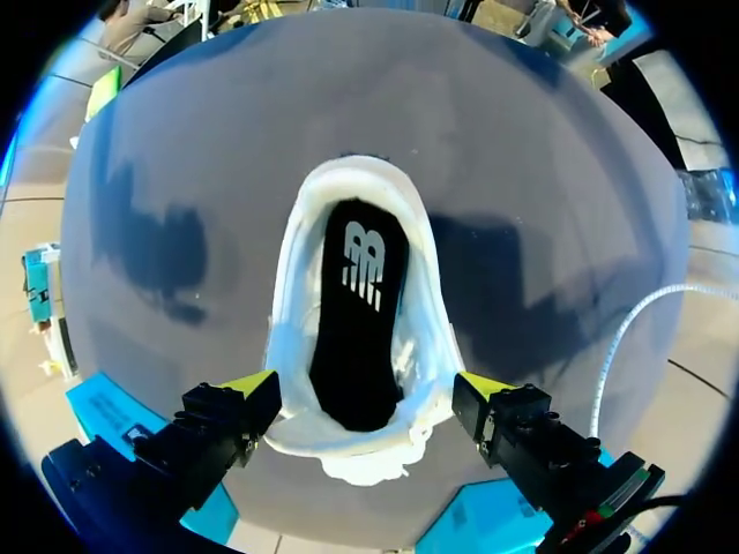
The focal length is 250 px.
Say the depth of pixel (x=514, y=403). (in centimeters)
roughly 6.4 centimeters
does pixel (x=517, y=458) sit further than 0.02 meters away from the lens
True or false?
true
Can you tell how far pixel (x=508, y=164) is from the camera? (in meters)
roughly 0.188 meters
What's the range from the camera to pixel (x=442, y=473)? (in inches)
roughly 9.6 inches
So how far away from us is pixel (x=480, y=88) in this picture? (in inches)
roughly 6.9 inches
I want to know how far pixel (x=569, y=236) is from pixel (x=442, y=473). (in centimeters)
roughly 33.3 centimeters
